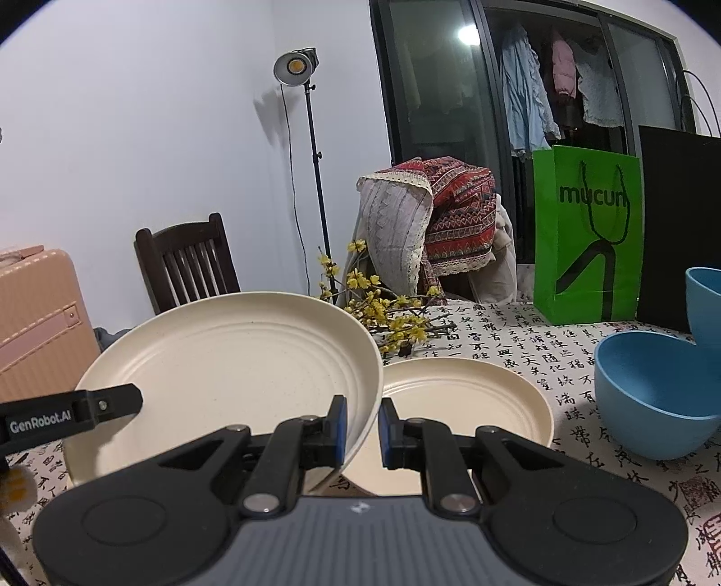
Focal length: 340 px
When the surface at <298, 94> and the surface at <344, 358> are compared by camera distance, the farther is the surface at <298, 94>.
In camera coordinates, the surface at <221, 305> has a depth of 22.7 centimetres.
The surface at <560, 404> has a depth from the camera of 30.2 centimetres.
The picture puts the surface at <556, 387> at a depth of 33.0 centimetres.
